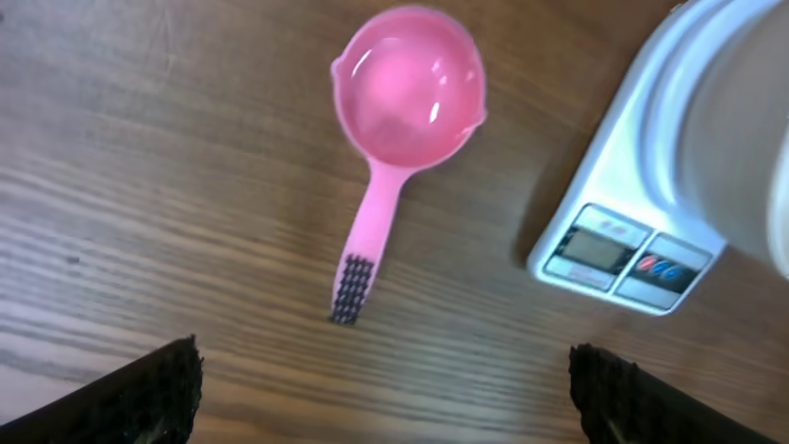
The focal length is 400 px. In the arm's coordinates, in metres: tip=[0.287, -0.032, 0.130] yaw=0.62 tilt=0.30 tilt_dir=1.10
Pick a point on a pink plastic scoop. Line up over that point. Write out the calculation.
Pink plastic scoop: pixel (407, 69)
Going straight down, the gripper lands at: (326, 204)
Error right in the image ≈ 0.044 m
Error up in the image ≈ 0.073 m
Image right, in the arm's axes = (cos(yaw), sin(yaw)) = (cos(0.62), sin(0.62)) = (0.814, 0.581)
Image up, in the arm's axes = (-sin(yaw), cos(yaw)) = (-0.581, 0.814)
Move = error right · image right + error up · image up = 0.044 · (0.814, 0.581) + 0.073 · (-0.581, 0.814) = (-0.007, 0.085) m
Goal = tip + move = (0.287, -0.032) + (-0.007, 0.085) = (0.280, 0.053) m
Length of the move = √((-0.007)² + 0.085²) = 0.085 m
Already lined up (within 0.02 m)? 0.085 ≥ 0.02, so no
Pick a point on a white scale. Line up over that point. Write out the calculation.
White scale: pixel (625, 250)
Going straight down, the gripper lands at: (326, 204)
Error right in the image ≈ 0.203 m
Error up in the image ≈ -0.041 m
Image right, in the arm's axes = (cos(yaw), sin(yaw)) = (cos(0.62), sin(0.62)) = (0.814, 0.581)
Image up, in the arm's axes = (-sin(yaw), cos(yaw)) = (-0.581, 0.814)
Move = error right · image right + error up · image up = 0.203 · (0.814, 0.581) + (-0.041) · (-0.581, 0.814) = (0.189, 0.085) m
Goal = tip + move = (0.287, -0.032) + (0.189, 0.085) = (0.476, 0.053) m
Length of the move = √(0.189² + 0.085²) = 0.207 m
Already lined up (within 0.02 m)? 0.207 ≥ 0.02, so no
